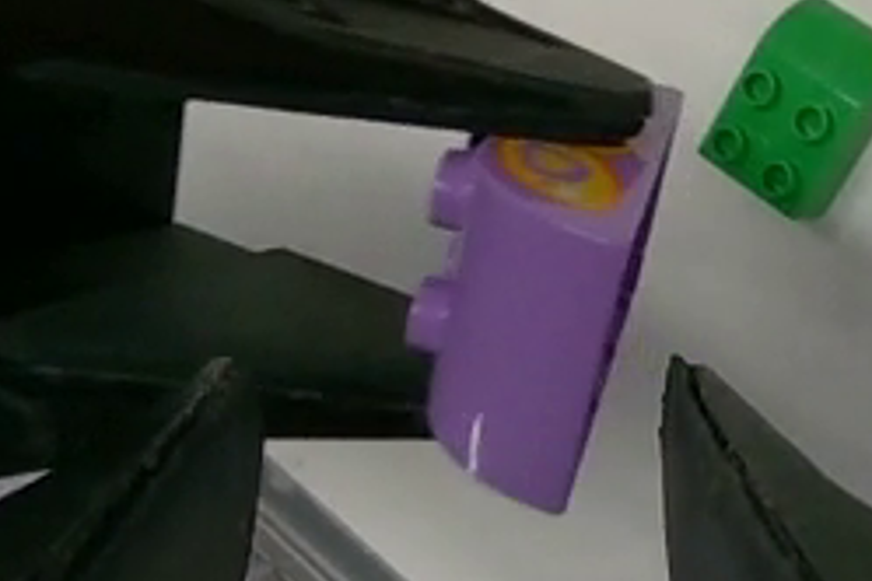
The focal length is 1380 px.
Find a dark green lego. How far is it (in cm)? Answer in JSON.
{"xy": [824, 75], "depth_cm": 32.9}
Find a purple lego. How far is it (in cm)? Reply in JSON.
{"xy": [523, 313], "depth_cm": 14.1}
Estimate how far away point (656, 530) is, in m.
0.385
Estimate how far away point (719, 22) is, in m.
0.364
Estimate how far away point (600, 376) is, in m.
0.145
